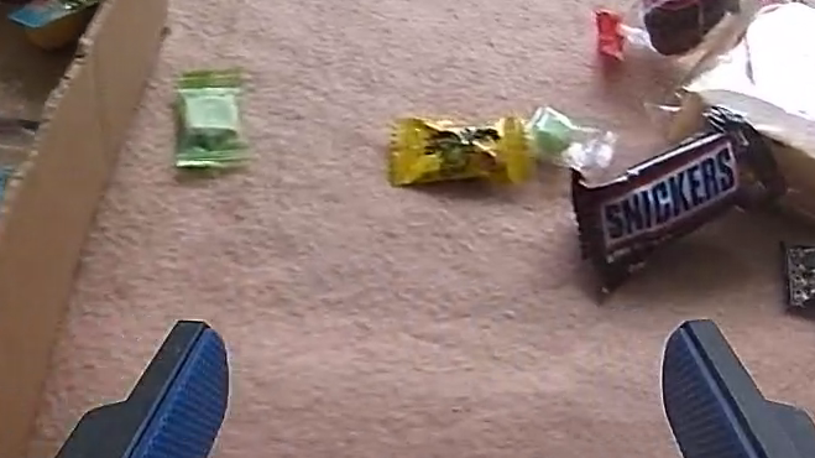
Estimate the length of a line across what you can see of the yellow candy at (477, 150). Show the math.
True size ~ 4.9 cm
Edges: (389, 151), (529, 150)
Size in the image = sqrt((529 - 389)**2 + (151 - 150)**2) = 140 px
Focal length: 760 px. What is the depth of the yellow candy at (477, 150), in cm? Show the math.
Distance = focal length * true size / size in the image = 760 * 4.9 / 140 = 26.6 cm
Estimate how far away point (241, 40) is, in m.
0.30
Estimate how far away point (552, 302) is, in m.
0.23
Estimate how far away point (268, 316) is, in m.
0.21
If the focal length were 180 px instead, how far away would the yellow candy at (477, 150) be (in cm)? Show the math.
Distance = focal length * true size / size in the image = 180 * 4.9 / 140 = 6.3 cm
